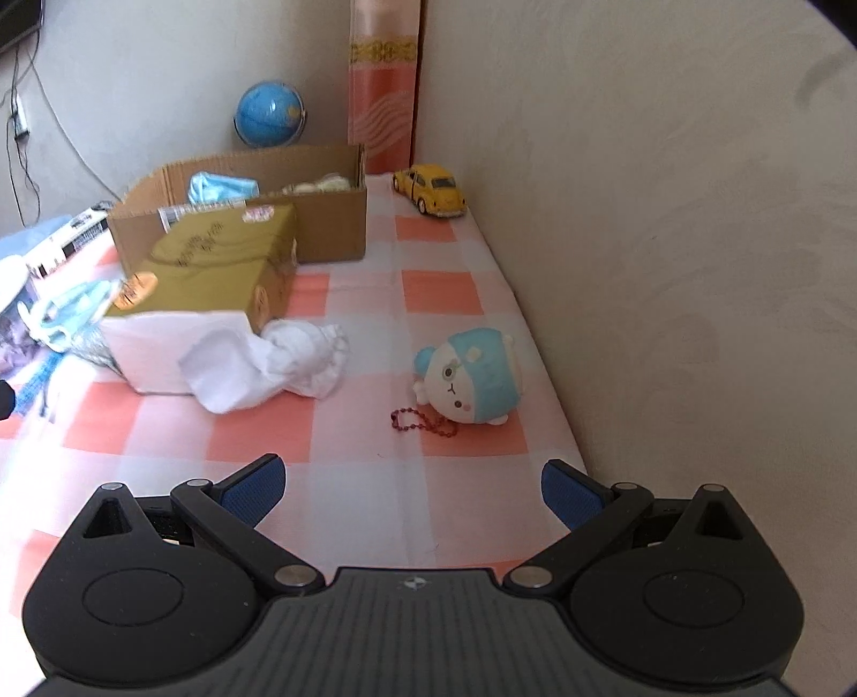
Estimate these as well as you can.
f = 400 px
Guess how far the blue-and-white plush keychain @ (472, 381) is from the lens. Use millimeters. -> 179 mm
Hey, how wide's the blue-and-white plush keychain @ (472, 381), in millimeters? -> 48 mm
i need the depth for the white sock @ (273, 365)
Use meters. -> 0.170 m
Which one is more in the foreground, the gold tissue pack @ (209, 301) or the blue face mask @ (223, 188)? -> The gold tissue pack
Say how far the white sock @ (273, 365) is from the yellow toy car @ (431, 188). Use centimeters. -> 28.8 cm
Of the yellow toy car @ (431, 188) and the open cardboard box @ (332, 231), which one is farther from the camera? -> The yellow toy car
